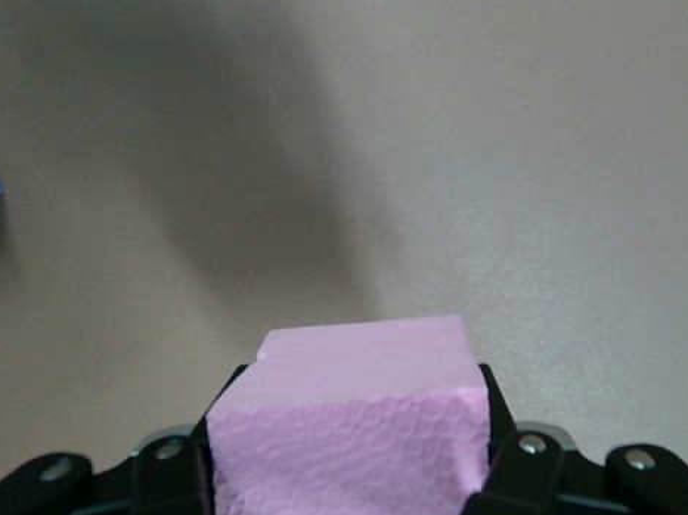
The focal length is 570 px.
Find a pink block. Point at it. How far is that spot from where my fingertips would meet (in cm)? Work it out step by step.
Where the fingertips would meet: pixel (364, 385), depth ≈ 16.4 cm
Pink block: pixel (355, 427), depth ≈ 11.9 cm
Ahead = object depth − fingertip depth = 11.9 − 16.4 = -4.5 cm
Right of the fingertips ≈ 0.1 cm
Down from the fingertips ≈ -0.8 cm
Distance = √(ahead² + right² + down²) = √((-4.5)² + 0.1² + (-0.8)²) = 4.6 cm
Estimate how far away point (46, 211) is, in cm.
26.3
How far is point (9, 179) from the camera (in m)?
0.262
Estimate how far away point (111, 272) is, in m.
0.266
